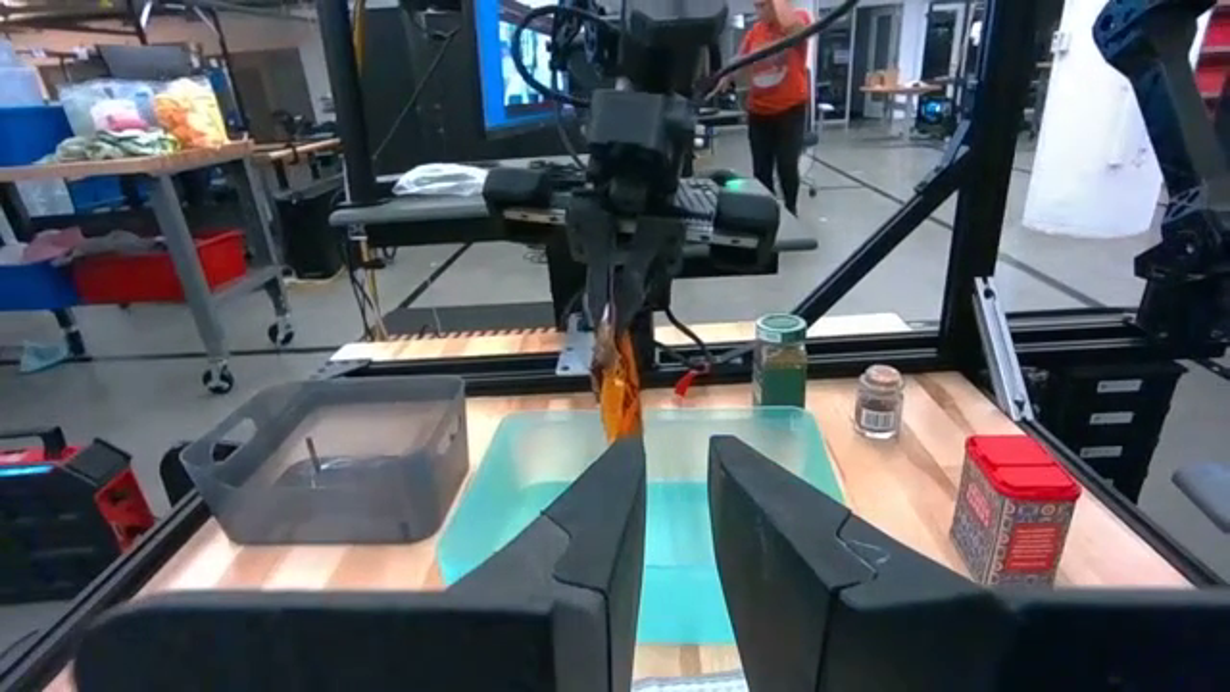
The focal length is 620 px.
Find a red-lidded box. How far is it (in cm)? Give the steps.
Position in the image: (1019, 491)
Opposite edges: (958, 501), (1069, 522)
Size in the image = sqrt((1069 - 958)^2 + (522 - 501)^2) = 113 px
True size ≈ 6.9 cm
Depth = focal length * true size / size in the image = 620 * 6.9 / 113 = 37.9 cm
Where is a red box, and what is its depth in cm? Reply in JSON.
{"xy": [112, 277], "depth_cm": 267.9}
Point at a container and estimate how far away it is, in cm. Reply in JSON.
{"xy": [293, 500], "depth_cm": 47.1}
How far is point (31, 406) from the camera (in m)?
2.75
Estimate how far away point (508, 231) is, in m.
0.44
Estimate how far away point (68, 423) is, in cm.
257.6
